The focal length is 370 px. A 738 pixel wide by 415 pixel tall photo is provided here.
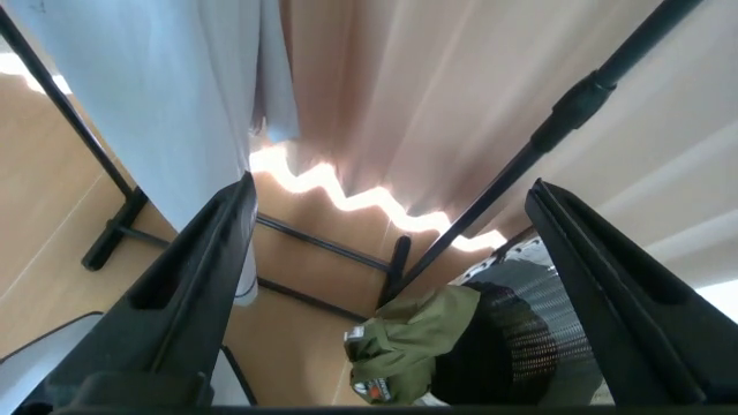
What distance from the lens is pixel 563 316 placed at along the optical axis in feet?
2.681

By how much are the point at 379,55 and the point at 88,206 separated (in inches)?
31.90

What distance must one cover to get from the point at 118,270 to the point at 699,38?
119.1cm

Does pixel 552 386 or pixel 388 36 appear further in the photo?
pixel 552 386

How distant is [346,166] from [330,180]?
11.1cm

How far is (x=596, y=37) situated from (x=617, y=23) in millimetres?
27

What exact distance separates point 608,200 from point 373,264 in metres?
0.584

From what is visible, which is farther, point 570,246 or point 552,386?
point 552,386

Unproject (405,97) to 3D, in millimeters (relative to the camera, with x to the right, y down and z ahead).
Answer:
(65, -207, 692)

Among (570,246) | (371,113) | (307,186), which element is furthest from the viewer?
(307,186)

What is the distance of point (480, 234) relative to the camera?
1.087 metres

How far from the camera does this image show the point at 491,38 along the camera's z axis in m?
0.560

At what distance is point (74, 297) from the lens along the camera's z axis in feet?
2.828

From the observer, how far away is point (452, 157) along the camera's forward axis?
0.813m

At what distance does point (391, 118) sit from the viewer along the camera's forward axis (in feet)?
2.463

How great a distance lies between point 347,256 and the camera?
1.006 meters

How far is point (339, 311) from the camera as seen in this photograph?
969mm

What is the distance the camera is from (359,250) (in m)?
1.029

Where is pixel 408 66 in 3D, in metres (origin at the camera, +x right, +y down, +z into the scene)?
(0.065, -0.241, 0.632)

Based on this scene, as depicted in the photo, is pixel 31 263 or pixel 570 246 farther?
pixel 31 263

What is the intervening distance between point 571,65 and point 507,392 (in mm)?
780

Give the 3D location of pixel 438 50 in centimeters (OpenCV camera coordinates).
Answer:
(10.8, -25.2, 59.2)

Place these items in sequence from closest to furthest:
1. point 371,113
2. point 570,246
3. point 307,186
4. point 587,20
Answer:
point 570,246, point 587,20, point 371,113, point 307,186
